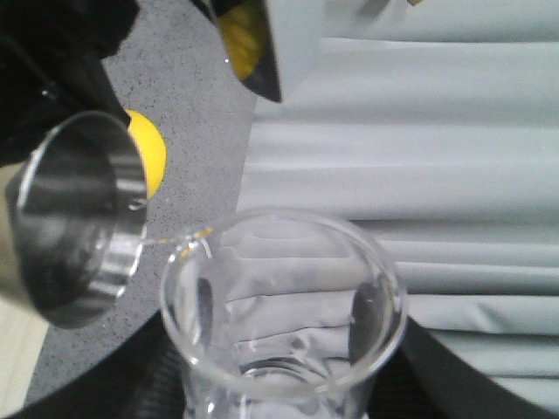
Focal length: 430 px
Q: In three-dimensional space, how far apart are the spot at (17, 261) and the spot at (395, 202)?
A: It's about 576 mm.
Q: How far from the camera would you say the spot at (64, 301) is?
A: About 93 mm from the camera.
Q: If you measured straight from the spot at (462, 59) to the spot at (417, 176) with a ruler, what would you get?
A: Close to 211 mm.
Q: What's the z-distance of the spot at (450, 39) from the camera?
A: About 722 mm from the camera.
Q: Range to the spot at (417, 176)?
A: 615 mm from the camera.
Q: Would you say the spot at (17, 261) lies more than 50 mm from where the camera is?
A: yep
